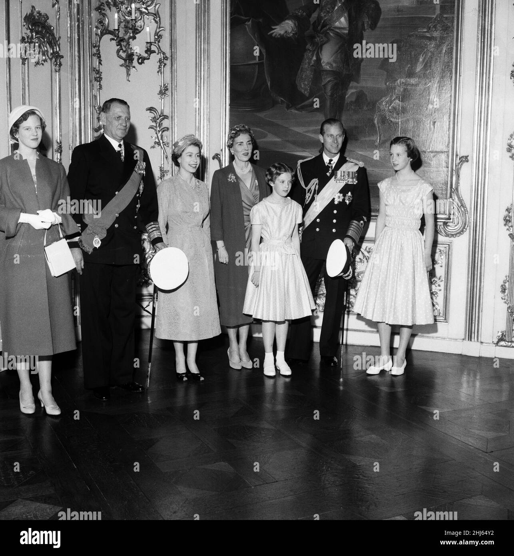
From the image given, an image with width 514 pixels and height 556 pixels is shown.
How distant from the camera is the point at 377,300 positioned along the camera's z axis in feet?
15.2

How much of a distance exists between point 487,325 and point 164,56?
3659 mm

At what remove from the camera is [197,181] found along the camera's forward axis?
4.40 metres

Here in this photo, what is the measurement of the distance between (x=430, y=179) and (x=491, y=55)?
1.06 m

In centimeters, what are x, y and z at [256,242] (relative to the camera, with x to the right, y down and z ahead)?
(-1, -24, 446)

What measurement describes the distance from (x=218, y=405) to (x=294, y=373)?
88cm

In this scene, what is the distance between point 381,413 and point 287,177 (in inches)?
66.0

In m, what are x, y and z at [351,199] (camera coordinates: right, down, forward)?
(0.71, -0.59, 4.86)

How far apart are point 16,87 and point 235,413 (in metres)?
2.86

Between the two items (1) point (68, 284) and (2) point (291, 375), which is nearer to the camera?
(1) point (68, 284)

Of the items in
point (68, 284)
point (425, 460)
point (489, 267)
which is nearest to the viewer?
point (425, 460)

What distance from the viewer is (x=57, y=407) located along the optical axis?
12.2ft

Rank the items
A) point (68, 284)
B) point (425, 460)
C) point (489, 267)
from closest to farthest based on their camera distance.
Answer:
point (425, 460), point (68, 284), point (489, 267)

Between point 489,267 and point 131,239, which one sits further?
point 489,267

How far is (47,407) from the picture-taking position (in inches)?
146

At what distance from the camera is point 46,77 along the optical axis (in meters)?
5.07

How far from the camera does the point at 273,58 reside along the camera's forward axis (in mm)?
5703

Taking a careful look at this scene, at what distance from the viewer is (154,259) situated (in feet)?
13.5

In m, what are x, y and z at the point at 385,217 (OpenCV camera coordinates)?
(0.92, -0.43, 4.68)

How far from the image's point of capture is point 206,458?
3119 mm

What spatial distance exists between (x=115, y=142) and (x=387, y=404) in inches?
90.9

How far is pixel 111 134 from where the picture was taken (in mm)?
3979

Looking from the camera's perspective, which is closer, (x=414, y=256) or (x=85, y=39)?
(x=414, y=256)
